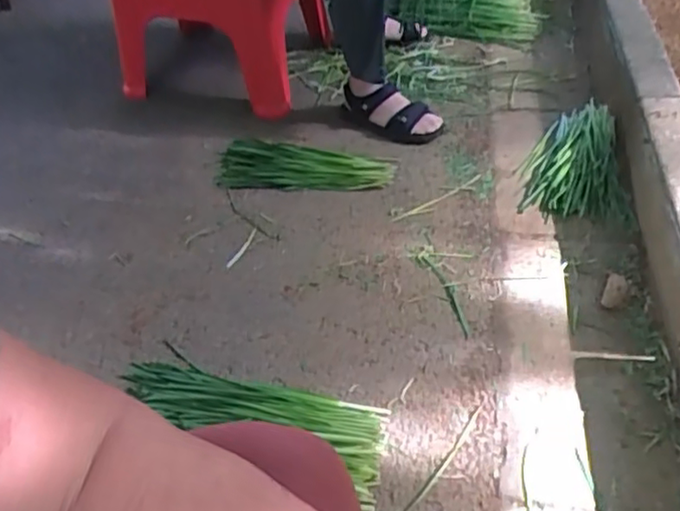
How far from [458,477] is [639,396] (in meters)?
0.292

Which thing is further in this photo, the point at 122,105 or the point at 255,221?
the point at 122,105

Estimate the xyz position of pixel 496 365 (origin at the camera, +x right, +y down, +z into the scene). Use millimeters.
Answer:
(229, 162, 964)

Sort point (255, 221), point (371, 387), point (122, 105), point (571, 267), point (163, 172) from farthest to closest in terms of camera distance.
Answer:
point (122, 105) → point (163, 172) → point (255, 221) → point (571, 267) → point (371, 387)

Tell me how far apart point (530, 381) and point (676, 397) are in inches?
7.78

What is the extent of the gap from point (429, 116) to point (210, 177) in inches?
18.88

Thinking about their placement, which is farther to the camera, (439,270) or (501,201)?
(501,201)

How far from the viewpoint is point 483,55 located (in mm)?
1618

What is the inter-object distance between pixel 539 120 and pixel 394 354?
70.6 cm

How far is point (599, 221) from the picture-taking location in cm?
119.2

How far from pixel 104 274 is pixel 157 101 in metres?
0.586

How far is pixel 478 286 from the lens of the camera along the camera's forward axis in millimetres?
1083

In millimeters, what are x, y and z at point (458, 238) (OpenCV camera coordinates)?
(211, -30, 1166)

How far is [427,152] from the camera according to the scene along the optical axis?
138.5cm

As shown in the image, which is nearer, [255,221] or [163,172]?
[255,221]

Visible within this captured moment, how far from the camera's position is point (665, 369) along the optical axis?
946 millimetres

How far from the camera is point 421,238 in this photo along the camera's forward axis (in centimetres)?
116.9

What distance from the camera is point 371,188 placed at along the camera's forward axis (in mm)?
1278

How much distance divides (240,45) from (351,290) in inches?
25.88

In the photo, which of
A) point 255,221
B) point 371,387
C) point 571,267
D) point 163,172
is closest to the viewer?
point 371,387

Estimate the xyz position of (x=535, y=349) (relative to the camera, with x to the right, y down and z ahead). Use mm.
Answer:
(291, 140, 979)

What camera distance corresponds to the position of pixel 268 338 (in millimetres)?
1022

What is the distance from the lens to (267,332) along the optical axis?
3.379 ft
